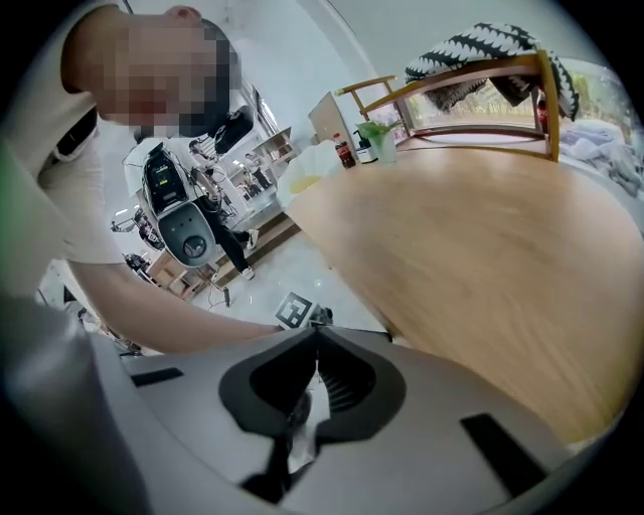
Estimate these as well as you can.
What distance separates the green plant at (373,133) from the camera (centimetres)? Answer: Somewhere near 37.6 centimetres.
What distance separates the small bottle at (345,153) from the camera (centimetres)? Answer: Somewhere near 58.6 centimetres.
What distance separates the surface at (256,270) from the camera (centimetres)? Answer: Somewhere near 139.2 centimetres.
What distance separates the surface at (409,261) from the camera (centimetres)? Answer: Somewhere near 15.4 centimetres.
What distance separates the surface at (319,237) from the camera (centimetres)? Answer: Somewhere near 28.7 centimetres.
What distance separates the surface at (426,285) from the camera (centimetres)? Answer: Somewhere near 12.5 centimetres.
